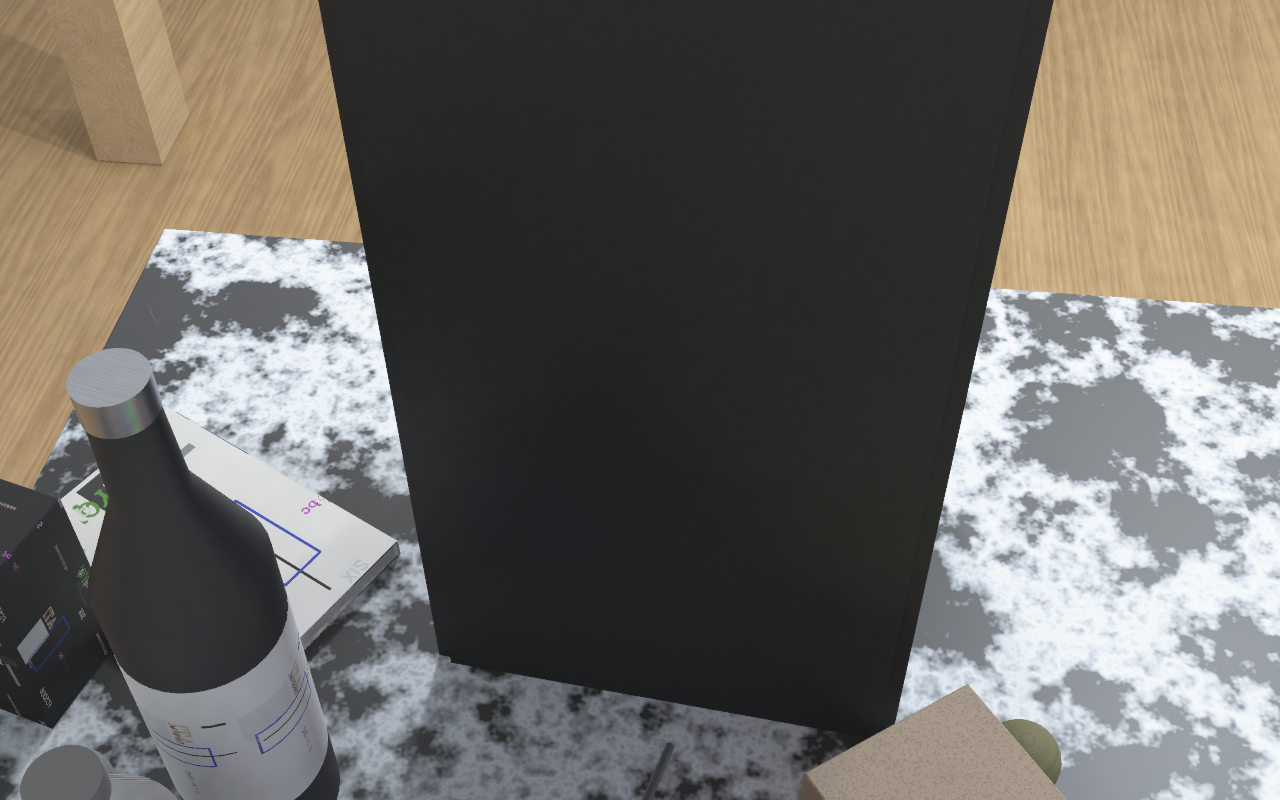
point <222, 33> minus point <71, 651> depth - 72.3 inches
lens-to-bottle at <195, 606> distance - 23.7 inches
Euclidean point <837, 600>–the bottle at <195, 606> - 11.4 inches
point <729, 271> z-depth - 22.5 inches
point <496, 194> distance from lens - 22.4 inches
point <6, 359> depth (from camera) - 81.9 inches
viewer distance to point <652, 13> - 19.6 inches
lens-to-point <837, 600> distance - 27.8 inches
